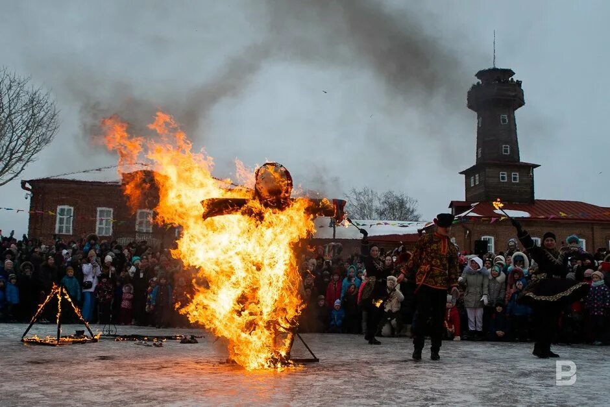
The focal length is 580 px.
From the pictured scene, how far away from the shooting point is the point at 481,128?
5338cm

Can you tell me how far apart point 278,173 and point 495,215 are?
38782mm

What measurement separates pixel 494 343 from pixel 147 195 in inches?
917

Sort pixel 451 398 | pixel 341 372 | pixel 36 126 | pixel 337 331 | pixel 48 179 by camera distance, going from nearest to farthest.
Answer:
pixel 451 398 → pixel 341 372 → pixel 337 331 → pixel 36 126 → pixel 48 179

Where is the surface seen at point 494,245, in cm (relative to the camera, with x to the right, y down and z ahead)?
(1442, 322, 4409)

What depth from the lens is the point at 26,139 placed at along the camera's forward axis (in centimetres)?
2614

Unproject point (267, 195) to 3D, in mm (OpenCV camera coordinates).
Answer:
(-458, -104, 7102)

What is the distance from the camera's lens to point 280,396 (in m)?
4.99

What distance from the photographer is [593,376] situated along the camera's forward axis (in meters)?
6.64

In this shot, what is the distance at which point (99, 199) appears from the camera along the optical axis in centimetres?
3828

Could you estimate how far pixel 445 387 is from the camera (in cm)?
555

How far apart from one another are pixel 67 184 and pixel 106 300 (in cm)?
2419

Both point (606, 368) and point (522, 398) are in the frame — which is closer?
point (522, 398)

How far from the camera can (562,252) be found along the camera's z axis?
9961mm

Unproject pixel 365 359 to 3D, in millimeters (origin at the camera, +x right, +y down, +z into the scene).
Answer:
(851, 2183, 8109)

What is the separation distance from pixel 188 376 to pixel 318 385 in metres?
1.43

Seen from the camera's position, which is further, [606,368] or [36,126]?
[36,126]

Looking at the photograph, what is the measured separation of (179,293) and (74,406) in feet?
33.0

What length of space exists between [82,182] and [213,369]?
3405cm

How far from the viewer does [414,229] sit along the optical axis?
43719 millimetres

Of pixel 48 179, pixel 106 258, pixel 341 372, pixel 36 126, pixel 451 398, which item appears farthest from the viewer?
pixel 48 179

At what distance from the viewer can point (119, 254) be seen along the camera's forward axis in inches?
734

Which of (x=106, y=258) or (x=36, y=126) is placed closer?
(x=106, y=258)
